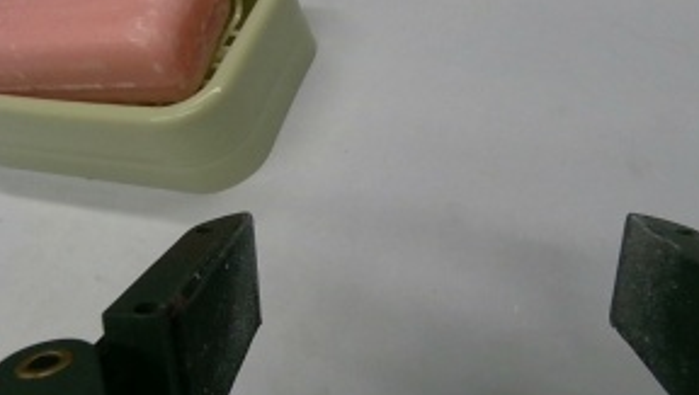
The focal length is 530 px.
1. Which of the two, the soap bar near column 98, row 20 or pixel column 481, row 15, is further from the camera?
pixel column 481, row 15
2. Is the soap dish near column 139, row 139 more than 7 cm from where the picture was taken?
yes
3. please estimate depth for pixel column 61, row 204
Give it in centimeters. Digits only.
19.3
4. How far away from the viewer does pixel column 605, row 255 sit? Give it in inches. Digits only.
5.5
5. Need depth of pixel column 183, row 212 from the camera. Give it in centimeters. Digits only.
18.0
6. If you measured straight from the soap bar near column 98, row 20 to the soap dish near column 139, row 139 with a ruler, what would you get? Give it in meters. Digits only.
0.039
